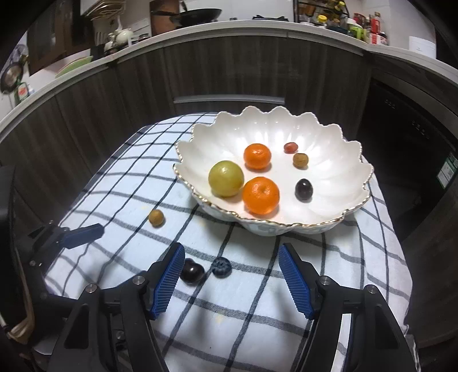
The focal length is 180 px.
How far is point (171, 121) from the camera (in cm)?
45.9
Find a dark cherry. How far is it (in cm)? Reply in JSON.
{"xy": [191, 270], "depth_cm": 16.5}
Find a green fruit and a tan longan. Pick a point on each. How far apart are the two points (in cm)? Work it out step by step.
Green fruit: pixel (225, 178), depth ≈ 21.8 cm
Tan longan: pixel (157, 218), depth ≈ 22.1 cm
Gap in the image plane ≈ 10.6 cm
Depth gap = 22.1 − 21.8 = 0.3 cm
Distance = √(gap in the image plane² + depth gap²) = √(10.6² + 0.3²) = 10.6 cm
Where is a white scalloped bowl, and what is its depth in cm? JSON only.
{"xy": [329, 137], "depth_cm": 27.2}
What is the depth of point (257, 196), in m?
0.203
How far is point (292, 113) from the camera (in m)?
0.768
